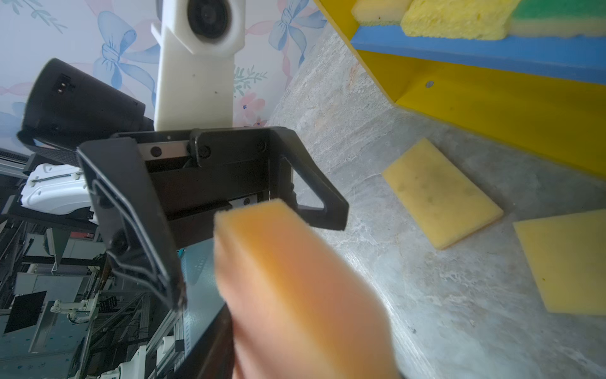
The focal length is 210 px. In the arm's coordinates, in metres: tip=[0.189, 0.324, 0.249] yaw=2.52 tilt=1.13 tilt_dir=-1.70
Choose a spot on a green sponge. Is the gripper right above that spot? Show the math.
Green sponge: pixel (539, 17)
Where the gripper would land: (284, 310)
Error right in the picture ~ 0.129 m
Error up in the picture ~ 0.132 m
Picture right, in the arm's axes = (cos(yaw), sin(yaw)) = (cos(2.52), sin(2.52)) = (-0.813, 0.582)
Picture up, in the arm's axes = (-sin(yaw), cos(yaw)) = (-0.582, -0.813)
Move = error right * picture right + error up * picture up = 0.129 * (-0.813, 0.582) + 0.132 * (-0.582, -0.813) = (-0.182, -0.032) m
Goal = tip + move = (0.189, 0.324) + (-0.182, -0.032) = (0.007, 0.292) m
Distance to move = sqrt((-0.182)**2 + (-0.032)**2) = 0.185 m
Lined up (within 0.02 m)? 0.185 >= 0.02, so no
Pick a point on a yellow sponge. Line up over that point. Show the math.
Yellow sponge: pixel (447, 19)
Where the gripper would land: (284, 310)
Error right in the picture ~ 0.099 m
Error up in the picture ~ 0.173 m
Picture right, in the arm's axes = (cos(yaw), sin(yaw)) = (cos(2.52), sin(2.52)) = (-0.813, 0.582)
Picture up, in the arm's axes = (-sin(yaw), cos(yaw)) = (-0.582, -0.813)
Move = error right * picture right + error up * picture up = 0.099 * (-0.813, 0.582) + 0.173 * (-0.582, -0.813) = (-0.181, -0.083) m
Goal = tip + move = (0.189, 0.324) + (-0.181, -0.083) = (0.008, 0.241) m
Distance to move = sqrt((-0.181)**2 + (-0.083)**2) = 0.199 m
Lined up already (within 0.02 m)? 0.199 >= 0.02, so no
